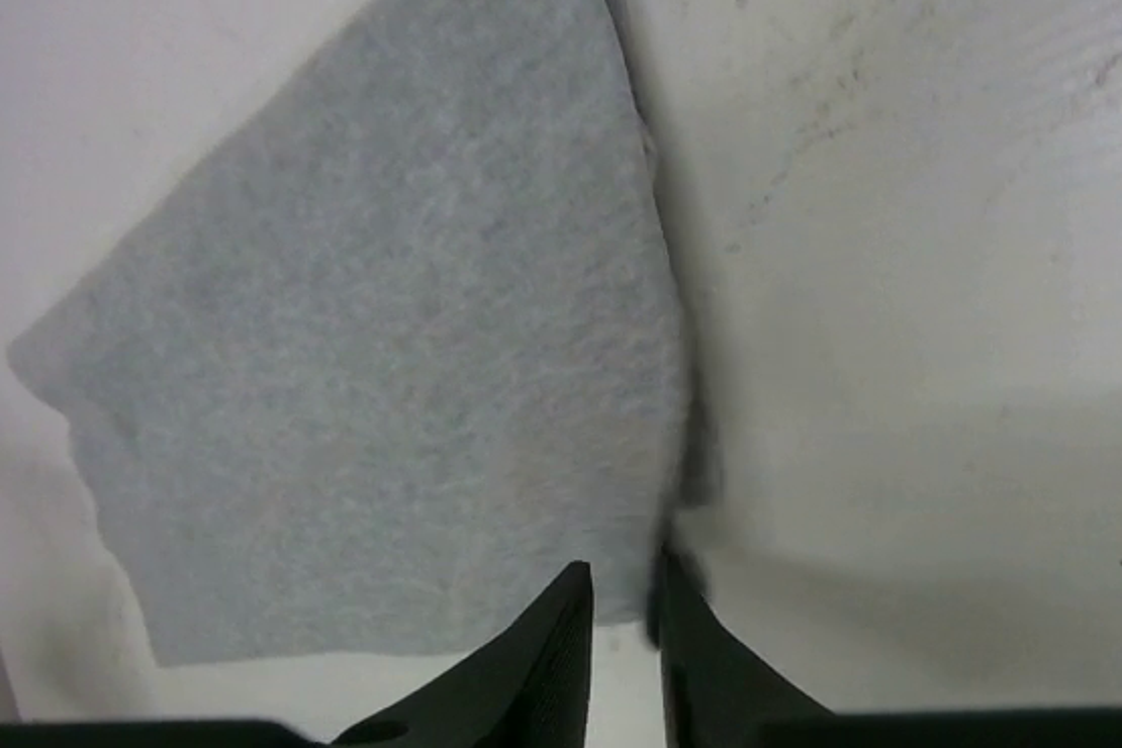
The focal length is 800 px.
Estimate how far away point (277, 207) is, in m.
0.230
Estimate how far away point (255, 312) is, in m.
0.261
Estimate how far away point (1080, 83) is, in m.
0.126
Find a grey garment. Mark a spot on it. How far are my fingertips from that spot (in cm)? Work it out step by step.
Where the fingertips would meet: at (623, 575), depth ≈ 14.9 cm
Grey garment: at (370, 383), depth ≈ 23.6 cm
Forward = object depth - fingertip depth = 23.6 - 14.9 = 8.7 cm
Right of the fingertips ≈ -7.8 cm
Down from the fingertips ≈ -4.6 cm
Distance = √(forward² + right² + down²) = √(8.7² + (-7.8)² + (-4.6)²) = 12.6 cm
